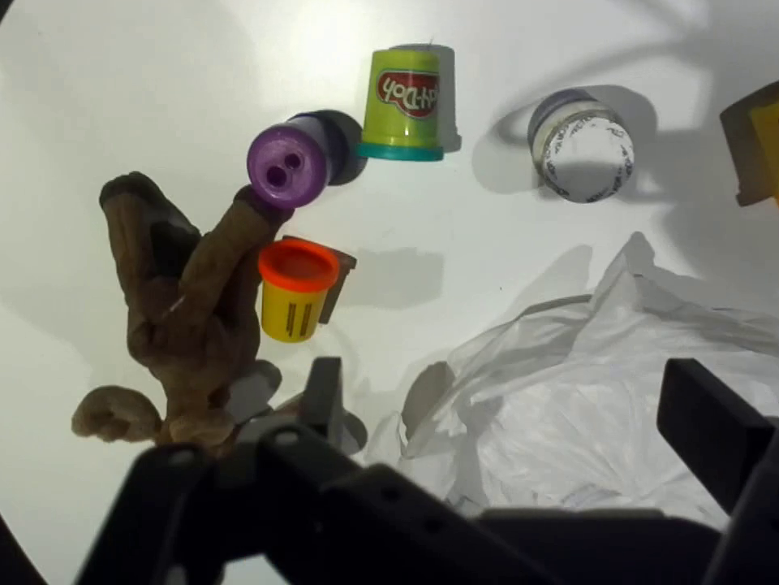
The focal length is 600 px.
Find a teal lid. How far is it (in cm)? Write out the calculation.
Position in the image: (376, 151)
Edges: (358, 149), (443, 156)
Apparent span = √((443 − 358)² + (156 − 149)²) = 85 px
True span ≈ 4.7 cm
Depth = focal length × true span / apparent span = 600 × 4.7 / 85 = 33.2 cm
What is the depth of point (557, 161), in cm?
27.0
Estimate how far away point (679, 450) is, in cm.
15.1
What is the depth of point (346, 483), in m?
0.094
